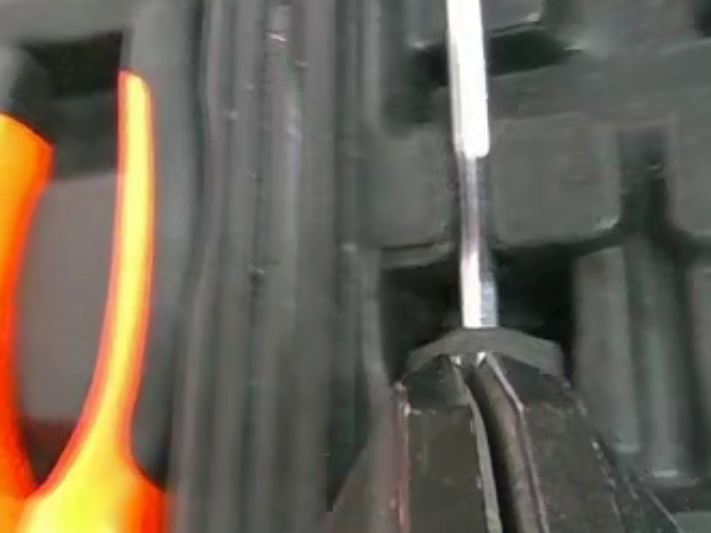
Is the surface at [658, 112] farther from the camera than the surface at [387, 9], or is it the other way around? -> The surface at [387, 9].
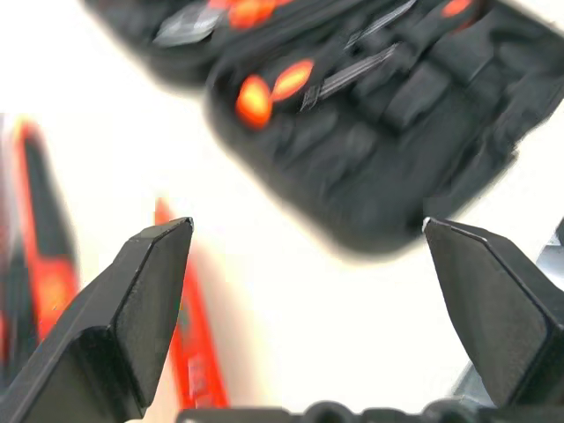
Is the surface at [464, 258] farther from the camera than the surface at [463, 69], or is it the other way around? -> The surface at [463, 69].
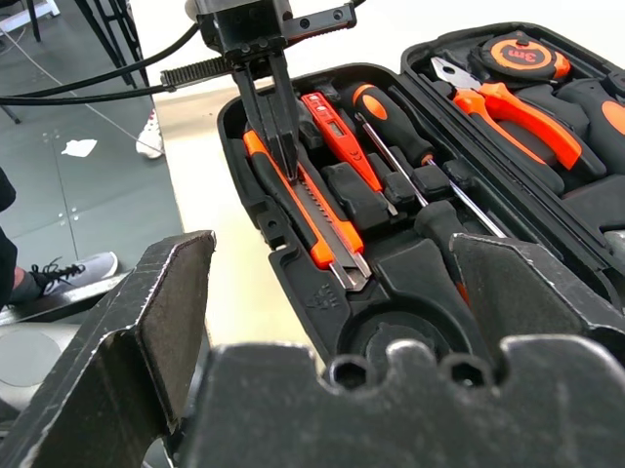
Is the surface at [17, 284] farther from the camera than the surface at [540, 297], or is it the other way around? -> The surface at [17, 284].
